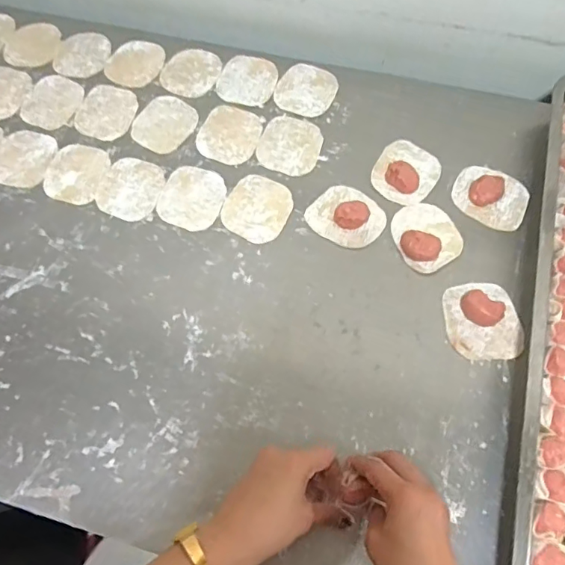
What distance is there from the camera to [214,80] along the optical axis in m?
0.68

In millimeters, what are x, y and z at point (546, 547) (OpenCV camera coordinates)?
(217, 217, 420)

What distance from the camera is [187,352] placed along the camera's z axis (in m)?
0.53

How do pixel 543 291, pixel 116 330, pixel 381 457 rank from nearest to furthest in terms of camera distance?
1. pixel 381 457
2. pixel 543 291
3. pixel 116 330

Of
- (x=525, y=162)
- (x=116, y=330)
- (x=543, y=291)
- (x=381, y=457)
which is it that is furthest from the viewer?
(x=525, y=162)

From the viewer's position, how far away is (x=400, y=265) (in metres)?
0.56

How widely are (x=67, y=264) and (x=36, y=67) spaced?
31.1 centimetres

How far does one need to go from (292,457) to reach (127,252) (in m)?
0.30

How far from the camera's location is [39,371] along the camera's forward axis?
0.53 metres

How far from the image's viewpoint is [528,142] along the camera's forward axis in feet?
2.02

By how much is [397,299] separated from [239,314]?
0.555 ft

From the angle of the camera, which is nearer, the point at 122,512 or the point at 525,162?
the point at 122,512

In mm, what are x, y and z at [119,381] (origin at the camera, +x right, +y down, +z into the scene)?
(-167, 101, 524)

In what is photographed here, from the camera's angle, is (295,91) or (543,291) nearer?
(543,291)

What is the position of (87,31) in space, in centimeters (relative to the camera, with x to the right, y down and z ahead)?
(-27.5, -35.6, 72.5)

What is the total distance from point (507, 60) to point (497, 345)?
1.218ft

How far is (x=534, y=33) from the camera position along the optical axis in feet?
2.03

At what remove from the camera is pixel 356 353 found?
526 millimetres

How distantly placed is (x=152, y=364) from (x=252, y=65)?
417 millimetres

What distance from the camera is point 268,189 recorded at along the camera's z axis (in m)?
0.61

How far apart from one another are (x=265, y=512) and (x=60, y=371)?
0.876 ft

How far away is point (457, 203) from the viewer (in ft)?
1.94

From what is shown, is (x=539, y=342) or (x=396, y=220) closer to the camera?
(x=539, y=342)
